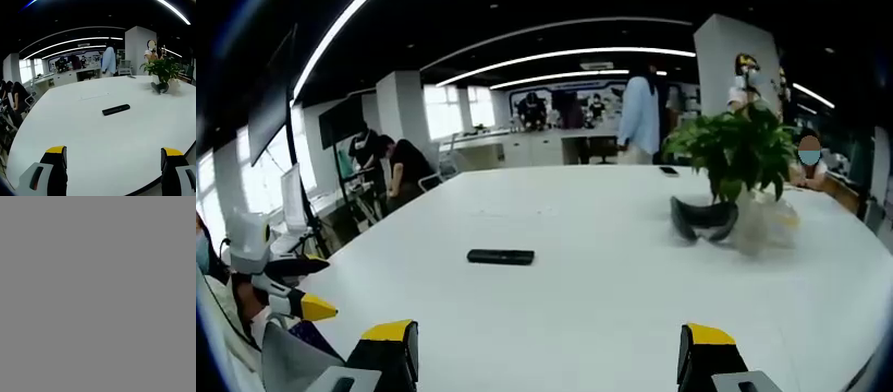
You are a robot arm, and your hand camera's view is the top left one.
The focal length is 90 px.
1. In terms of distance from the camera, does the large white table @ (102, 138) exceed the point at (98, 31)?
no
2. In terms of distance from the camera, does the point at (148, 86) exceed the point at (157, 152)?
yes
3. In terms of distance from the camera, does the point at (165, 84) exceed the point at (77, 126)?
yes
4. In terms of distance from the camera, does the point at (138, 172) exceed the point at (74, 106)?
no
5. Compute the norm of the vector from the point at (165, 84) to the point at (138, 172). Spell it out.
seven hundred ten millimetres
